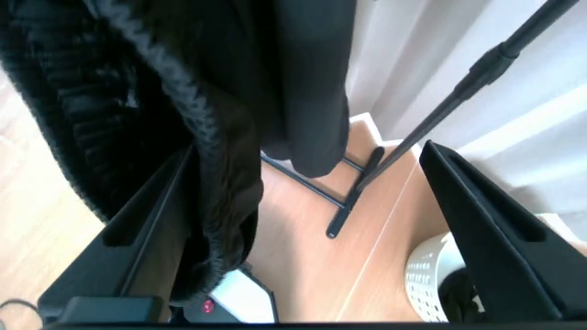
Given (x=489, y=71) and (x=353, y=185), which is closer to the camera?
(x=489, y=71)

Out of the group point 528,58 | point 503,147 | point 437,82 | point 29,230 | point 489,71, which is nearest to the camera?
point 489,71

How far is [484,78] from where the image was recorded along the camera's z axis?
37.3cm

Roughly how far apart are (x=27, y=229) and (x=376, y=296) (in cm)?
129.5

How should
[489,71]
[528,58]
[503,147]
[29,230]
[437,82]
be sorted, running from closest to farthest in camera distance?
[489,71] → [528,58] → [437,82] → [503,147] → [29,230]

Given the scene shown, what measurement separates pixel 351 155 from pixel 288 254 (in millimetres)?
464

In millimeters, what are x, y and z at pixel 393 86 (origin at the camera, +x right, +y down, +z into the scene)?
(332, -257, 971)

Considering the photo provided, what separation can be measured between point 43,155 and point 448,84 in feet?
4.790

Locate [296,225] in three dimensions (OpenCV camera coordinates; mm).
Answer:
(20, 232, 1144)

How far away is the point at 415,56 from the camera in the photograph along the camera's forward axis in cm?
79.3

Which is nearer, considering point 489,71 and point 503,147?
point 489,71

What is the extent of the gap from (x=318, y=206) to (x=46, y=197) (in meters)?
1.037

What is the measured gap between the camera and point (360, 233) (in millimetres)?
1138

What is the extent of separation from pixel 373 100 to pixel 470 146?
1.194 ft

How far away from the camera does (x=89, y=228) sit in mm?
1097

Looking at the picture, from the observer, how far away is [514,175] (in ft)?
3.083

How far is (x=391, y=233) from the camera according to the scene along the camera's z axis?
3.735ft

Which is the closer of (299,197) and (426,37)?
(426,37)

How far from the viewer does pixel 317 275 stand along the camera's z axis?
3.593 feet

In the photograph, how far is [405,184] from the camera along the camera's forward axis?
1192 mm

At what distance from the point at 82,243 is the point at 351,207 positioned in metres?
1.001

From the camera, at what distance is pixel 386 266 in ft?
3.626

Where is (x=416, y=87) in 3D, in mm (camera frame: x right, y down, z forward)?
(357, -222, 846)
